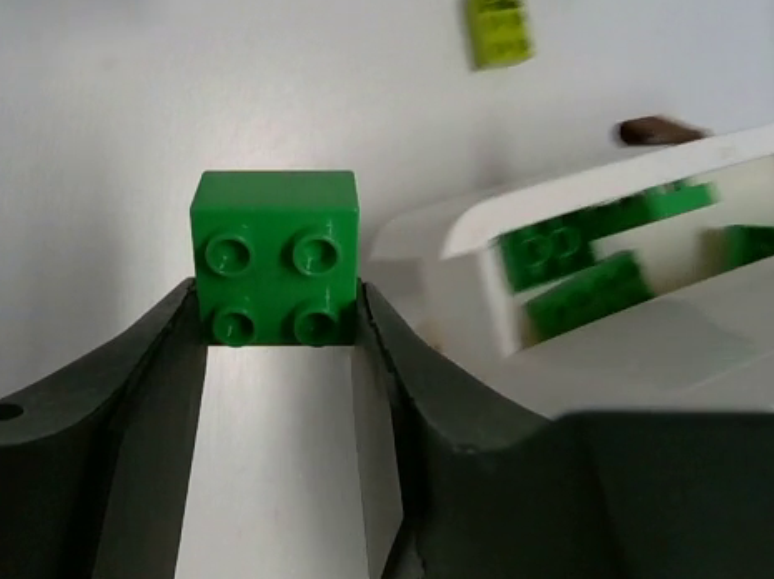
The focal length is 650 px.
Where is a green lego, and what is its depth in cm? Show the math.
Location: (277, 233)
Edge pixels: (275, 172), (275, 343)
Size in pixels = 343 - 172 = 171 px
Physical size ~ 3.8 cm
Distance = focal length * physical size / size in pixels = 650 * 3.8 / 171 = 14.4 cm
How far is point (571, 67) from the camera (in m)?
0.429
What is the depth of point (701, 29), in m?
0.459
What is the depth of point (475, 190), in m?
0.407
